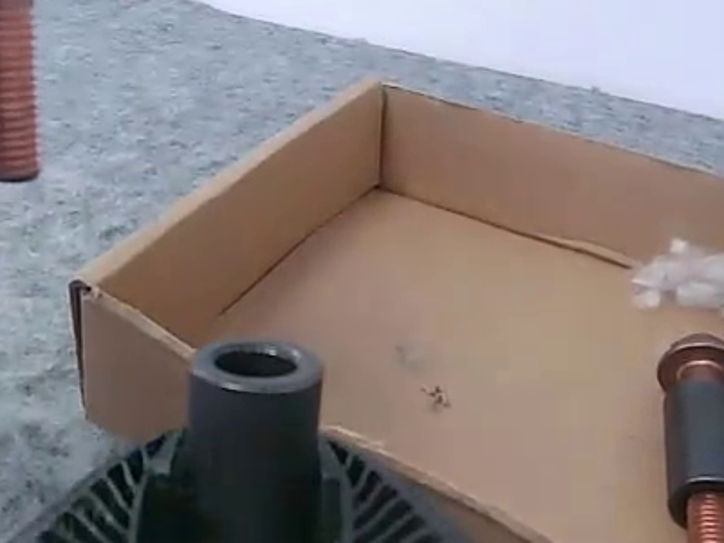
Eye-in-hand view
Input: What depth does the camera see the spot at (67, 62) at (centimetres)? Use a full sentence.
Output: The z-distance from the camera to the spot at (67, 62) is 39.4 centimeters.
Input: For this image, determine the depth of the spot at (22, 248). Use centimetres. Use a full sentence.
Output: The spot at (22, 248) appears at a camera distance of 25.8 centimeters.
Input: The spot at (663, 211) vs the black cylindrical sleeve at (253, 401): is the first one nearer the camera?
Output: no
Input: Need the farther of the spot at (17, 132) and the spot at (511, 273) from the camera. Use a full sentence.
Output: In this photo, of the spot at (17, 132) and the spot at (511, 273), the more distant one is the spot at (511, 273).
